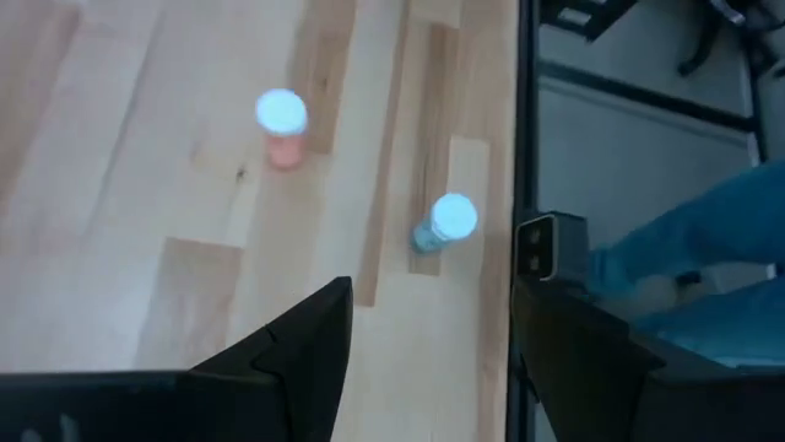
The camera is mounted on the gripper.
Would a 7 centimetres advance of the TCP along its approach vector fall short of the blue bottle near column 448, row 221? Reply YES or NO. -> YES
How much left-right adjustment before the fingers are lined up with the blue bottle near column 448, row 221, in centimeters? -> Right 1.9 centimetres
